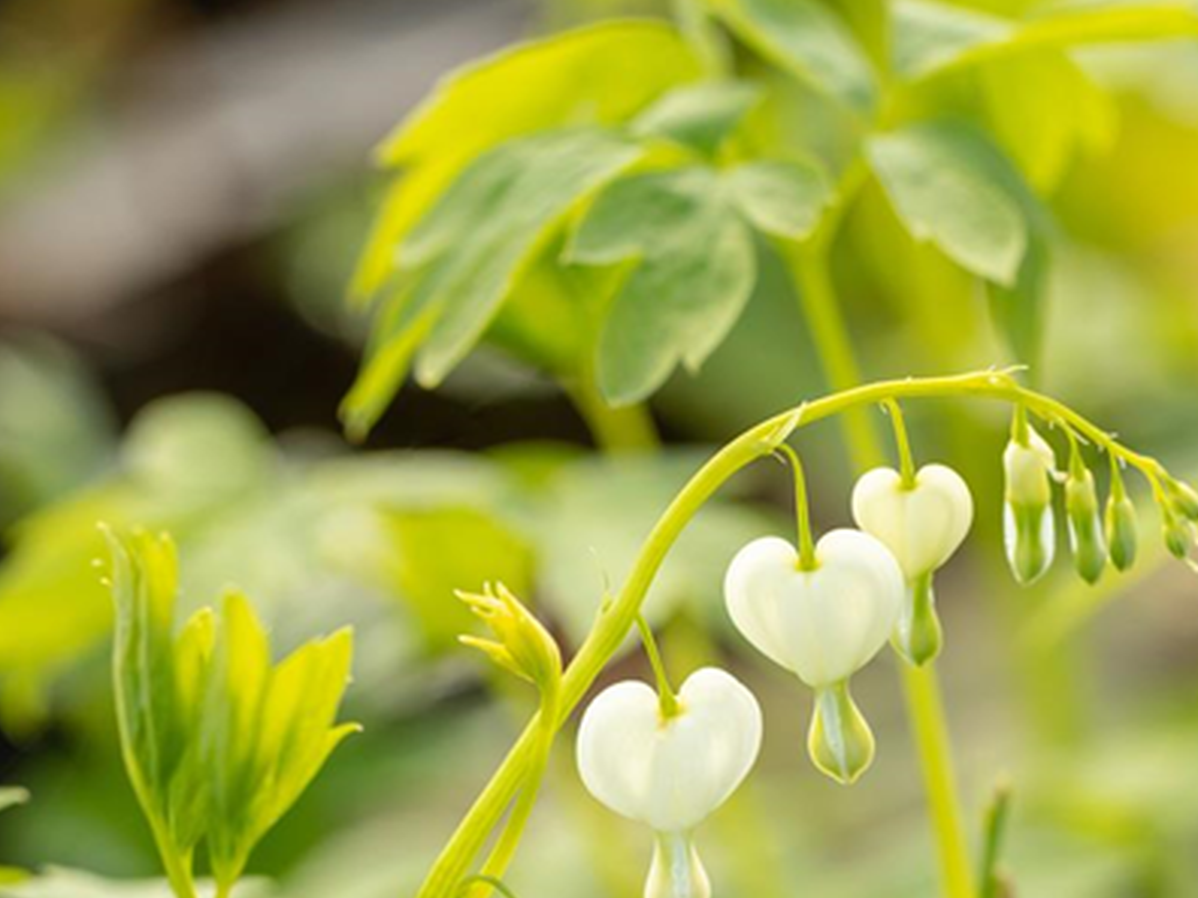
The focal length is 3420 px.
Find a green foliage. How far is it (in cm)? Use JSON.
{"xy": [216, 712], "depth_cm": 32.8}
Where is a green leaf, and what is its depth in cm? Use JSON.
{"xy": [1002, 37], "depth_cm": 39.1}
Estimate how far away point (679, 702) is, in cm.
31.6
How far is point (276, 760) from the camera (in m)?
0.331
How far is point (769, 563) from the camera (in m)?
0.318
